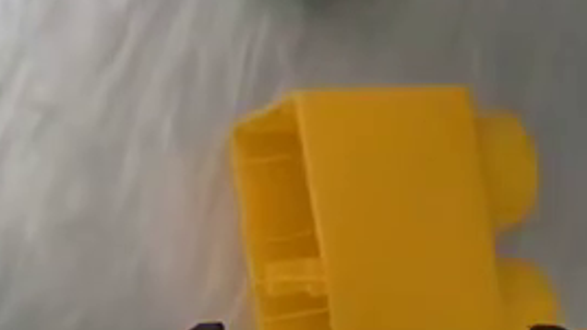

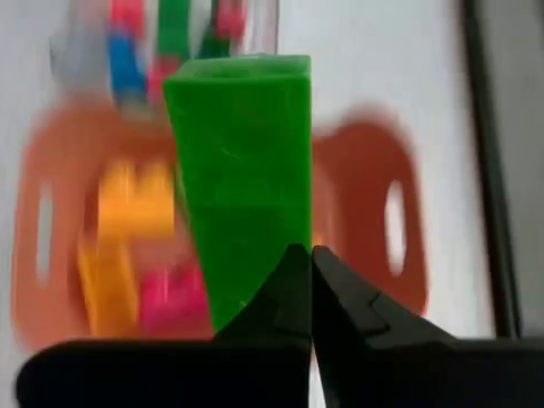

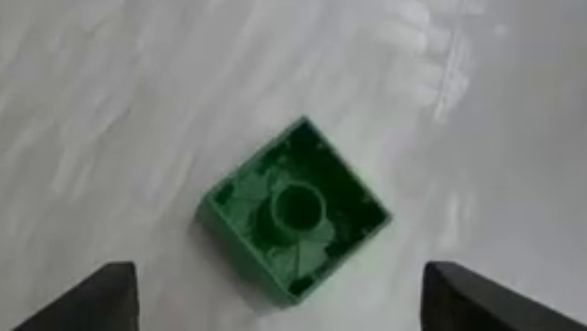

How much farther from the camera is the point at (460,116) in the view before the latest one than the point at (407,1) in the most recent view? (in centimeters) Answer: 23.6 centimetres
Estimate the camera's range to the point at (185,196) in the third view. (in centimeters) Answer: 18.3 centimetres
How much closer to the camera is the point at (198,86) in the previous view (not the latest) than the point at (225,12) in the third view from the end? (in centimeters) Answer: 6.1 centimetres
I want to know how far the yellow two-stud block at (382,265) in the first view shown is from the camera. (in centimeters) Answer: 12.3 centimetres
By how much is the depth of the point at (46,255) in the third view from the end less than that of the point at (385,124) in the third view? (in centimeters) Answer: 7.4 centimetres
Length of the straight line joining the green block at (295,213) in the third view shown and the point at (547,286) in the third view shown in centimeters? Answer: 7.3 centimetres
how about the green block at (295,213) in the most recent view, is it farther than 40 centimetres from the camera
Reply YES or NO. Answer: NO
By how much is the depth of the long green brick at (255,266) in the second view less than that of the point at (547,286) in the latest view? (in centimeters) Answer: 8.6 centimetres
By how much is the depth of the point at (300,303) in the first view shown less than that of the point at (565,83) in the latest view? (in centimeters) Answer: 8.6 centimetres
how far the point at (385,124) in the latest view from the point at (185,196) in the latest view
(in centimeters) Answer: 5.8 centimetres
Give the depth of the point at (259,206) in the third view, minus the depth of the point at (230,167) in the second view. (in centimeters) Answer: 7.7 centimetres
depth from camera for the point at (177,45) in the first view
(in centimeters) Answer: 14.4 centimetres
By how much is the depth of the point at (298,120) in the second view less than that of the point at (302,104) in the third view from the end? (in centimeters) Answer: 3.1 centimetres
